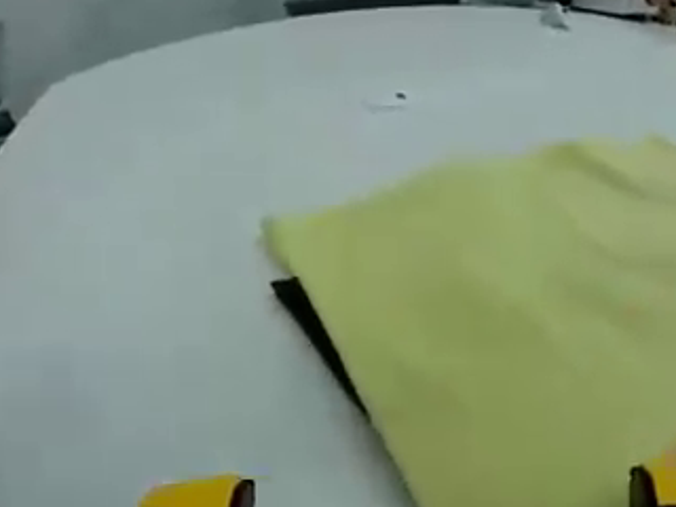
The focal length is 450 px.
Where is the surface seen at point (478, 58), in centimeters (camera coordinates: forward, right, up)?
(54.0, 17.8, 26.6)

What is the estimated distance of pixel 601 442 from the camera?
13.1 centimetres

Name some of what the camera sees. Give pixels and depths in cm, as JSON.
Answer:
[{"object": "yellow garment", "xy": [550, 298], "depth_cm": 18.7}, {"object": "template", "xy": [307, 332], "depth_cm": 19.5}, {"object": "white table", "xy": [96, 256], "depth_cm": 25.6}]

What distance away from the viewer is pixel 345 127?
363 mm

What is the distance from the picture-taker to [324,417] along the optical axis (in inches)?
6.35

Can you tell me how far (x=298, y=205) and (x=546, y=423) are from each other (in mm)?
189

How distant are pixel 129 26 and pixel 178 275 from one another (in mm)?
869

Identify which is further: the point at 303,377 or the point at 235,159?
the point at 235,159

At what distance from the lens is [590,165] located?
283mm

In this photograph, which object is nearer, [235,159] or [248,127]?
[235,159]

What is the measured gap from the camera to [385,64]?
514mm

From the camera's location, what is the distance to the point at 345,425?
0.518 feet

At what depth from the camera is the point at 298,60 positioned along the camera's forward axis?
55.5 cm

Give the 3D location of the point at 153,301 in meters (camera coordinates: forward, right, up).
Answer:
(0.220, -0.098, -0.023)

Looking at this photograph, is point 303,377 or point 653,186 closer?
point 303,377

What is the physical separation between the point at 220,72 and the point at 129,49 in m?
0.476

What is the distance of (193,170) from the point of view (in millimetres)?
328

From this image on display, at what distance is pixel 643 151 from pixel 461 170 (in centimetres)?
17.8
